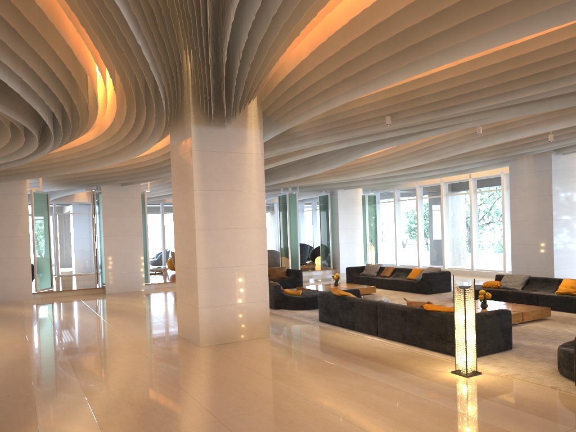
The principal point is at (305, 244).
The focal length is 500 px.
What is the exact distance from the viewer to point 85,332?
9.55m

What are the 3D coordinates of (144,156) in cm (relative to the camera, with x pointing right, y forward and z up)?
(-428, 1330, 235)

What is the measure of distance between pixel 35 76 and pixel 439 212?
15908 mm

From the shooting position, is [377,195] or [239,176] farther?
[377,195]

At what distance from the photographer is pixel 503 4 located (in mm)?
4519

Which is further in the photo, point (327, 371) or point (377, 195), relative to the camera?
point (377, 195)

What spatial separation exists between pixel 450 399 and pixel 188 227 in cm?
497

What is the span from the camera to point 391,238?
22.0m

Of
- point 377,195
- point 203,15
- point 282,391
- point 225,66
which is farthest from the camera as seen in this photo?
point 377,195

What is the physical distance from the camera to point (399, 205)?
21460 mm

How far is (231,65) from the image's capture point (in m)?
6.83

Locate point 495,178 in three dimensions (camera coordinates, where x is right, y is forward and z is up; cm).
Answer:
(653, 1714, 228)

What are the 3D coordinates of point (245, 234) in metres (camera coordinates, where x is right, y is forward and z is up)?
(-1.00, 8.33, 0.18)

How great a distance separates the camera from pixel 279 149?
1058 cm

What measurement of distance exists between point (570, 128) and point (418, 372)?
23.5 feet

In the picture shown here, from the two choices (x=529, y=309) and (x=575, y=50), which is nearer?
(x=575, y=50)

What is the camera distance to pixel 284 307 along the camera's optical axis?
37.6 ft

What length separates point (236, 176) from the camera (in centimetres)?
824

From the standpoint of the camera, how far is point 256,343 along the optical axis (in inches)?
319

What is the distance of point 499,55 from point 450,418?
4456mm

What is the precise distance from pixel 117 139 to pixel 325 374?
22.4 ft

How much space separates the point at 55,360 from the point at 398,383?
5.08 metres

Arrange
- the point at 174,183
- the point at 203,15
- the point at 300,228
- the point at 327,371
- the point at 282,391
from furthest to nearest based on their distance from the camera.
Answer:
the point at 300,228 → the point at 174,183 → the point at 327,371 → the point at 282,391 → the point at 203,15
